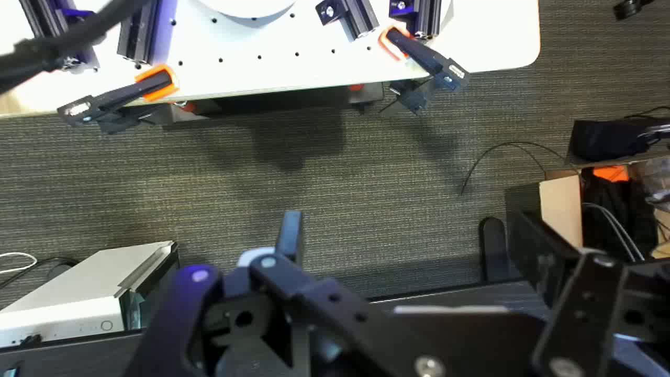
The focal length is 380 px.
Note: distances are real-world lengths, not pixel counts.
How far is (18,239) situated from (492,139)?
4.781 ft

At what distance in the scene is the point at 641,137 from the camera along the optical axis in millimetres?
1151

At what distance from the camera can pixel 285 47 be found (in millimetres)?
432

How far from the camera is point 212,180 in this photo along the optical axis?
113.8cm

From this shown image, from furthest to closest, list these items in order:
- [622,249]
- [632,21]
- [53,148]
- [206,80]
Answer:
[632,21], [622,249], [53,148], [206,80]

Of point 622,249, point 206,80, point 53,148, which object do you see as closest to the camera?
point 206,80

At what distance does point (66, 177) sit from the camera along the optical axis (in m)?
1.072

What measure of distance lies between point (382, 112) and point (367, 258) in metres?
0.472

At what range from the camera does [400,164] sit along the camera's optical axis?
4.065ft

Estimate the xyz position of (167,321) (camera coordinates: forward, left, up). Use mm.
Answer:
(90, 40, -31)

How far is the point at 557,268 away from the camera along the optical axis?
5.02 inches

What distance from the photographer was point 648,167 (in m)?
1.183

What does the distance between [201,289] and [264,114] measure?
1.081m

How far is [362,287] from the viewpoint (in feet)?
4.122

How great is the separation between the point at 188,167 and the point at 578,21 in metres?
1.367

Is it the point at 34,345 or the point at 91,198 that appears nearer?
the point at 34,345

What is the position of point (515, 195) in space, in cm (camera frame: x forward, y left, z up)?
(129.3, -60.1, -2.0)

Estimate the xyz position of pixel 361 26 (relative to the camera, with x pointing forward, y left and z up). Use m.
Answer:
(0.424, -0.027, 0.180)

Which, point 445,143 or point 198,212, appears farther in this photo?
point 445,143

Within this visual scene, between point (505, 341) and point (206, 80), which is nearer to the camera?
point (505, 341)

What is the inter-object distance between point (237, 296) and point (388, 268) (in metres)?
1.195

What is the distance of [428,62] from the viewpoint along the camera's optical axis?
43.4cm

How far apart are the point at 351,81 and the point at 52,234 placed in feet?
3.484
